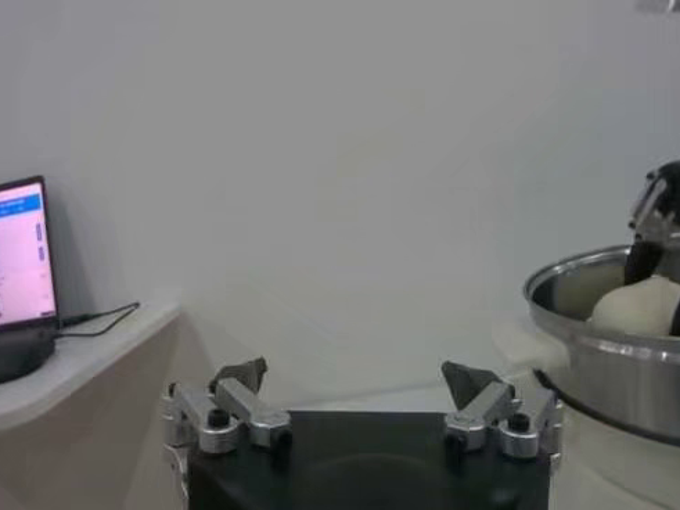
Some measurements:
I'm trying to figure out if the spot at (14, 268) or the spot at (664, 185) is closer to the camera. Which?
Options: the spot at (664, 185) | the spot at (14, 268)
the spot at (664, 185)
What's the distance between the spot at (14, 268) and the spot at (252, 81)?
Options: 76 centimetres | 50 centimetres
50 centimetres
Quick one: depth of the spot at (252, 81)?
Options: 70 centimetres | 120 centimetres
70 centimetres
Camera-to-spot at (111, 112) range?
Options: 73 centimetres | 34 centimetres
73 centimetres
